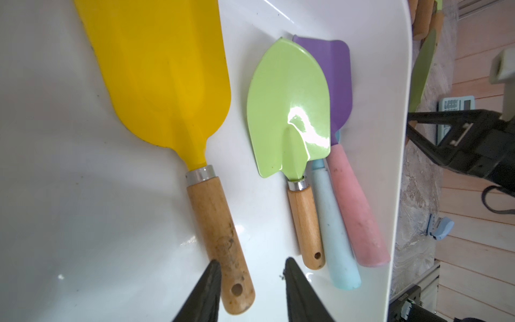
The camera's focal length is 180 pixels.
<question>Which of the two gets the smaller horizontal pixel coordinate, the wooden handle at pixel column 206, row 195 or the purple-bladed pink-handled shovel?</question>
<answer>The wooden handle</answer>
<question>Would a leftward sideways sweep of the gripper, in the camera's view, be the direction that could clip the purple-bladed pink-handled shovel?</question>
<answer>No</answer>
<question>In a 1x2 grid whose cells are indexed by decreasing x, which cell contains the pale blue handle at pixel column 340, row 259, column 1 or column 0?</question>
<answer>Column 0</answer>
<question>If a printer prints this photo starting from its top edge, which of the purple-bladed pink-handled shovel or the pale blue handle at pixel column 340, row 259 gets printed first?</question>
<answer>The purple-bladed pink-handled shovel</answer>
<question>If the rule is 'grab the wooden handle at pixel column 206, row 195 unless it is closer to the camera than the pale blue handle at pixel column 340, row 259', should the wooden handle at pixel column 206, row 195 be grabbed?</question>
<answer>No</answer>
<question>Suppose the wooden handle at pixel column 206, row 195 is moved to where the pale blue handle at pixel column 340, row 259 now sits. Which way does it go in the image, left or right?</question>
<answer>Right</answer>
